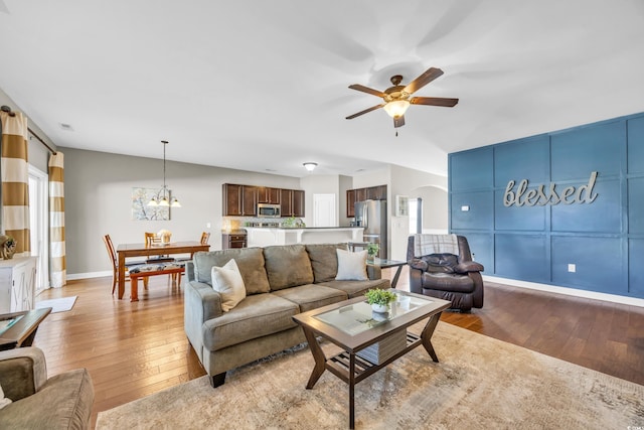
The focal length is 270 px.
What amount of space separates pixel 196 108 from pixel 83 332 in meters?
2.83

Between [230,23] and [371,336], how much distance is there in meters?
2.38

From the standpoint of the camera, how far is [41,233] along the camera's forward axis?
4551mm

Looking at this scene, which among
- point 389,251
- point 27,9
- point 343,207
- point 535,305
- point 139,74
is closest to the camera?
point 27,9

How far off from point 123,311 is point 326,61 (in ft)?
12.6

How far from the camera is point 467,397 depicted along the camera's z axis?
1.80 metres

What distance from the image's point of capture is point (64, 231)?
16.5ft

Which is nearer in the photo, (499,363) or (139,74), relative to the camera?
(499,363)

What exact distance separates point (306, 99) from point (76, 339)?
11.4 feet

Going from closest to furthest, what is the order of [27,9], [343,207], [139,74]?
[27,9], [139,74], [343,207]

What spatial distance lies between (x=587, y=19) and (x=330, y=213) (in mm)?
6646

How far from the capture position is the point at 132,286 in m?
3.80

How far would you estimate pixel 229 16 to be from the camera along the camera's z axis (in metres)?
1.88

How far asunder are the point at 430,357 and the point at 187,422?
1861 mm

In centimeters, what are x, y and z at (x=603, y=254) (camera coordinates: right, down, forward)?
(418, 58, 397)

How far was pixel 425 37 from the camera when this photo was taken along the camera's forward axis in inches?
81.8

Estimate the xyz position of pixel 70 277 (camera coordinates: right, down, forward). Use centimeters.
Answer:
(-497, 124, 529)

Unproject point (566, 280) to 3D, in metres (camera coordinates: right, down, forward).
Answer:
(3.92, 1.05, 4.29)

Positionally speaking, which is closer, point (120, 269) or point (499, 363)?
point (499, 363)

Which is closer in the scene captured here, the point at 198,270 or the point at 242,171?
the point at 198,270

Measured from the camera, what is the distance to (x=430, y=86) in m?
2.86

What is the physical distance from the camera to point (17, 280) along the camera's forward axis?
2.24 meters

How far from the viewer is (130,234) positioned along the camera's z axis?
5.93 meters
